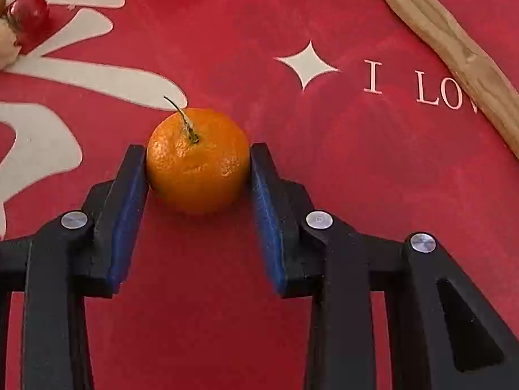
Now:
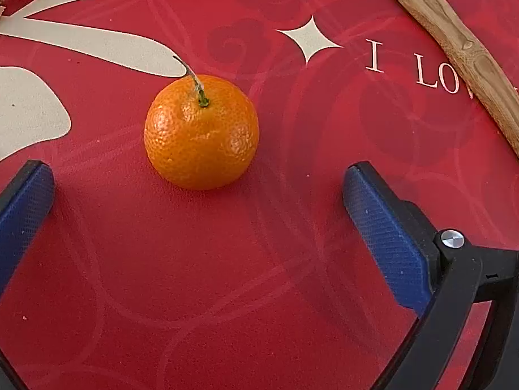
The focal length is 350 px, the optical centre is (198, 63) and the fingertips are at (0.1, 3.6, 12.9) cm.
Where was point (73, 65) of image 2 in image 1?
[84, 101]
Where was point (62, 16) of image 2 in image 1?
[74, 54]
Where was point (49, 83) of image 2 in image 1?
[63, 118]
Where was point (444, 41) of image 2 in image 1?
[446, 56]
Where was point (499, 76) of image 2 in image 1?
[505, 88]
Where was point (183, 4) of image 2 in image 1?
[186, 38]
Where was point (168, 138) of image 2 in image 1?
[164, 172]
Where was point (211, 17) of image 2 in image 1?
[212, 49]
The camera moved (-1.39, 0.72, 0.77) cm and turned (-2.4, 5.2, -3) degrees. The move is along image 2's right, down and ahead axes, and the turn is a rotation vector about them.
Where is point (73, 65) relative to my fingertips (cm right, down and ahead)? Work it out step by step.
Match in image 1: (84, 101)
Lens distortion: small
With the camera's turn undone = (84, 101) rotated by (2.4, -5.2, 3) degrees = (47, 80)
Parallax in x = 47 - 73 = -26 px
Pixels from centre = 47 - 198 = -151 px
Depth = (focal length * move right - pixels from centre * move ahead) / parallax = (350 * (-1.39) - (-151) * 0.77) / (-26) = (-486.5 - (-116.27)) / (-26) = -370.23 / (-26) = 14.2 cm
Right of the camera: about -5.3 cm
Down from the camera: about 0.1 cm
Offset = (right, down, depth) - fingertips = (-5.3, 0.1, 14.2) - (0.1, 3.6, 12.9) = (-5.4, -3.5, 1.3) cm
Would the fingertips close on that exact spot? no
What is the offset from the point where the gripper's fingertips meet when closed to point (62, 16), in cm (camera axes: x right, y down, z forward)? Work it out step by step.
Match in image 1: (74, 54)
Lens distortion: small
With the camera's turn undone = (74, 54) rotated by (2.4, -5.2, 3) degrees = (38, 31)
Parallax in x = 38 - 62 = -24 px
Pixels from centre = 38 - 198 = -160 px
Depth = (focal length * move right - pixels from centre * move ahead) / parallax = (350 * (-1.39) - (-160) * 0.77) / (-24) = (-486.5 - (-123.2)) / (-24) = -363.3 / (-24) = 15.1 cm
Right of the camera: about -6.2 cm
Down from the camera: about -2.2 cm
Offset = (right, down, depth) - fingertips = (-6.2, -2.2, 15.1) - (0.1, 3.6, 12.9) = (-6.3, -5.8, 2.2) cm
Would the fingertips close on that exact spot? no
